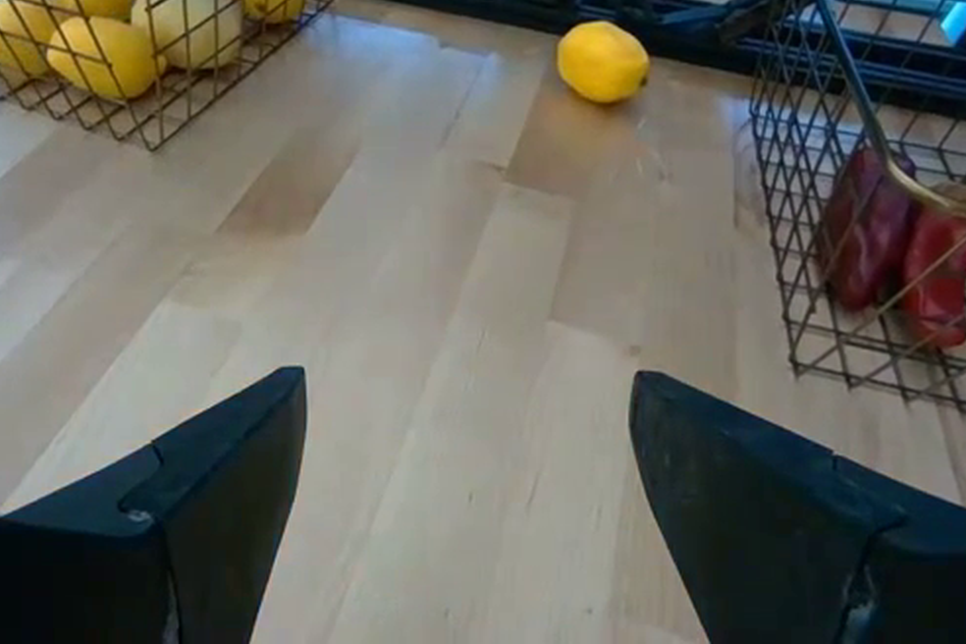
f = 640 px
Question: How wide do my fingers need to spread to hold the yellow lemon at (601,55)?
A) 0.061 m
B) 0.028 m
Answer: A)

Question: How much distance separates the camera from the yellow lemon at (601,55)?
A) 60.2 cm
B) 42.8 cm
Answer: B)

